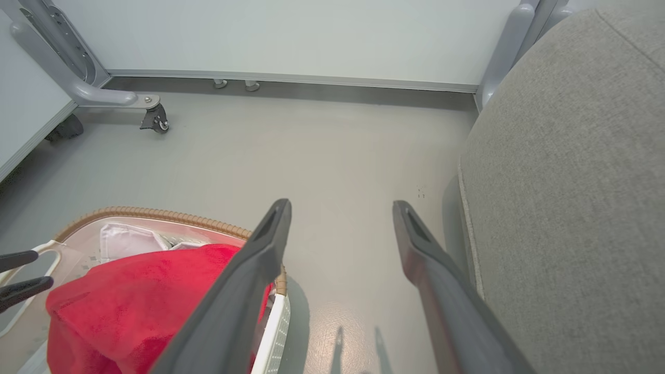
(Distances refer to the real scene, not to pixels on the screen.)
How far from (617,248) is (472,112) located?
1.772 feet

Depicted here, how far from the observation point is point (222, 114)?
2.099 feet

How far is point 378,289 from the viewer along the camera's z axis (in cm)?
38.4

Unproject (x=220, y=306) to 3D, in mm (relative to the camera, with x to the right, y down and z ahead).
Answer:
(-28, 30, 63)

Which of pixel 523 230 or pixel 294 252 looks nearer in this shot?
pixel 523 230

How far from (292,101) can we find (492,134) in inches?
19.56

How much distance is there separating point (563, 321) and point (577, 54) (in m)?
0.20

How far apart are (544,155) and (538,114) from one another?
4.0 centimetres

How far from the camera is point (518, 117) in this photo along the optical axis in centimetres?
23.6

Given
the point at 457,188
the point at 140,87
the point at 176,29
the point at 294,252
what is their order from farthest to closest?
the point at 140,87
the point at 176,29
the point at 457,188
the point at 294,252

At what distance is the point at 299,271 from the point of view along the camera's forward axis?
40.5cm

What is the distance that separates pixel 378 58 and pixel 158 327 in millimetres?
555

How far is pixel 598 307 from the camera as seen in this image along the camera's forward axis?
5.33 inches

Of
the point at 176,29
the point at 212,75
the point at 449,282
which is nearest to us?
the point at 449,282

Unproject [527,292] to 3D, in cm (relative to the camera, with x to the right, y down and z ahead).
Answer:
(15.0, 8.2, 19.2)

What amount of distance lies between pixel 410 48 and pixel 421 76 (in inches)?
2.68

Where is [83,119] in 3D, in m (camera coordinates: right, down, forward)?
(-0.669, -0.180, 0.662)

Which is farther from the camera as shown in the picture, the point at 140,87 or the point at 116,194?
the point at 140,87

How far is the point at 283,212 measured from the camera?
10.0cm

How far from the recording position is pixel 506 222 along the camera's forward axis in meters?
0.23

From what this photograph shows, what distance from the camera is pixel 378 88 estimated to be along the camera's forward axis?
0.68m

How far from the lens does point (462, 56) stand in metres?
0.50

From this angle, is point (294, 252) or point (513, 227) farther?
point (294, 252)
